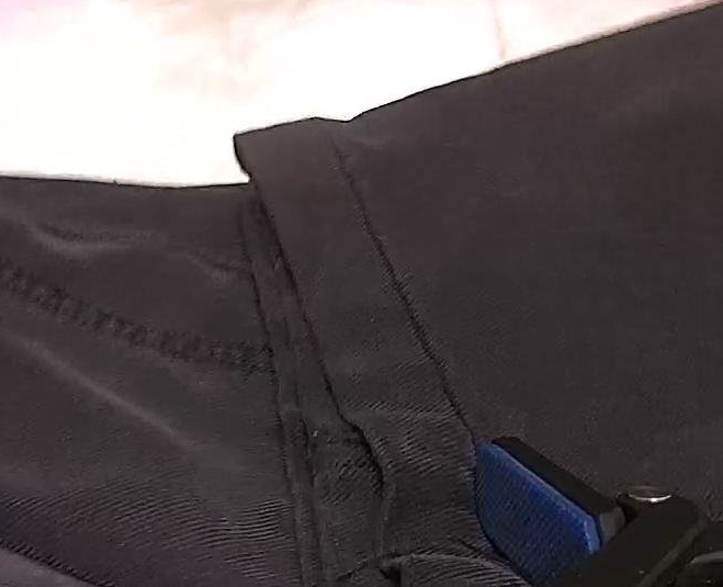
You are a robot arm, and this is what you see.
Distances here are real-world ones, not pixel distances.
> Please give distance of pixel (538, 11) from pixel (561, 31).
~29 mm.
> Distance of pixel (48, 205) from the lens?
~239 mm.
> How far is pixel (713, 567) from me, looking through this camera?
~89 mm.
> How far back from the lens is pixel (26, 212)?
~230 mm.
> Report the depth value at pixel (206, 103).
~358 mm.
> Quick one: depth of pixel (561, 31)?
~442 mm.
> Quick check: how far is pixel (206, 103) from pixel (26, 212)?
~145 mm.
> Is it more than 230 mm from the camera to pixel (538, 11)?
Yes.
